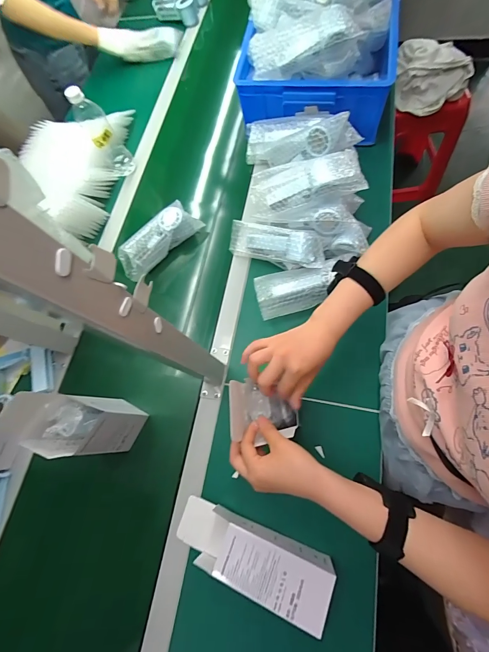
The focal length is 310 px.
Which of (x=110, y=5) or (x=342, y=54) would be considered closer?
(x=342, y=54)

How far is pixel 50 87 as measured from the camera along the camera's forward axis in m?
1.030

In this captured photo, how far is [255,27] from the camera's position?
2.071ft

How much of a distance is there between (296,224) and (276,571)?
0.573 meters

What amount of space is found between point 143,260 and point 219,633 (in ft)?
2.164

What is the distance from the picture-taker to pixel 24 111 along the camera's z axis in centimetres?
122.5

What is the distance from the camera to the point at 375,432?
0.558m

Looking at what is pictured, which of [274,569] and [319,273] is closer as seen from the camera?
[274,569]

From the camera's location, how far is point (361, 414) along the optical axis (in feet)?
1.874

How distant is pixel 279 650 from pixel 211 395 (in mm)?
384

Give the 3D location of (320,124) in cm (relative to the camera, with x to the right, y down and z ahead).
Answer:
(14.8, -39.2, 56.2)

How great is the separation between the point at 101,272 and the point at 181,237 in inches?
20.07

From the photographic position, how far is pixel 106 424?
0.521 m

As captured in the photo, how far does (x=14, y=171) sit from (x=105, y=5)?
0.913 meters

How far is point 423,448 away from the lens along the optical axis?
0.404m

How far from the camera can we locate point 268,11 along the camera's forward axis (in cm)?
58.8

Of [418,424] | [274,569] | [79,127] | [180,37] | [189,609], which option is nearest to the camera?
[418,424]

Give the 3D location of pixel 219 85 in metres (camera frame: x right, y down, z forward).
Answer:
(-0.090, -0.887, 1.066)

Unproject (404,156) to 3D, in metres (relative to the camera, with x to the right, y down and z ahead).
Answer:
(0.883, -0.938, 1.592)

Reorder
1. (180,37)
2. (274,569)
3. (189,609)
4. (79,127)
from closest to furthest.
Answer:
(274,569), (189,609), (79,127), (180,37)

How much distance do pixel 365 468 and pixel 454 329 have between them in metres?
0.361

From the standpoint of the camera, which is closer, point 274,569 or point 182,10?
point 274,569

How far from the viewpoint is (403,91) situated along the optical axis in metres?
0.907
